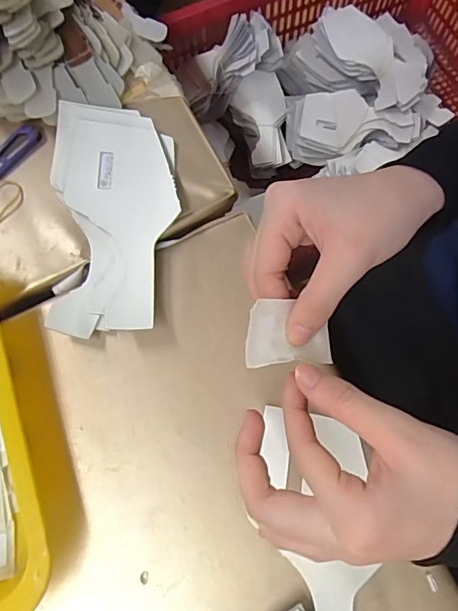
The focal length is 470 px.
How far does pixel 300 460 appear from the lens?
229 millimetres

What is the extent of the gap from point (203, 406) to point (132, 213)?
0.542 feet

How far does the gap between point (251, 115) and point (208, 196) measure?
0.420 meters

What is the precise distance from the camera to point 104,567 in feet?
1.099

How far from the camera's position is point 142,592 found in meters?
0.331

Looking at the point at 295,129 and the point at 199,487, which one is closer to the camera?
the point at 199,487

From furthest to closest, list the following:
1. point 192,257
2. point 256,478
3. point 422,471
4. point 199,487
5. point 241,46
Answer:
point 241,46, point 192,257, point 199,487, point 256,478, point 422,471

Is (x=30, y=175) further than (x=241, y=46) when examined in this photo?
No

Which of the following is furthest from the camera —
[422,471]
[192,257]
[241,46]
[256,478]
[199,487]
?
[241,46]

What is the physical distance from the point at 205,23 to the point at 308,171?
0.279 metres

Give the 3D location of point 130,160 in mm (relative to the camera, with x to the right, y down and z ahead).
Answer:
(-85, -126, 397)

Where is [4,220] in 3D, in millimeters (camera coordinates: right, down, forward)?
(-188, -72, 393)

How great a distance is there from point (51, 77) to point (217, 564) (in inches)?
15.99

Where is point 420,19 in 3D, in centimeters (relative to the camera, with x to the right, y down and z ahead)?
(36.1, -54.0, 83.9)

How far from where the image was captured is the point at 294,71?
784mm

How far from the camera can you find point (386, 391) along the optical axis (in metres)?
0.413

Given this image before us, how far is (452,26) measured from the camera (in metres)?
0.803

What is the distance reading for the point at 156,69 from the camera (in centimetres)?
42.1

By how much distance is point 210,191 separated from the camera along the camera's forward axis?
398 mm

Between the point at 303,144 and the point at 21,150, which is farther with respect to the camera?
the point at 303,144

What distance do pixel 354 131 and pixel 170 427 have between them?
1.903ft

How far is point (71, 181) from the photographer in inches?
15.17

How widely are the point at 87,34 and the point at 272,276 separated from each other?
0.318 meters
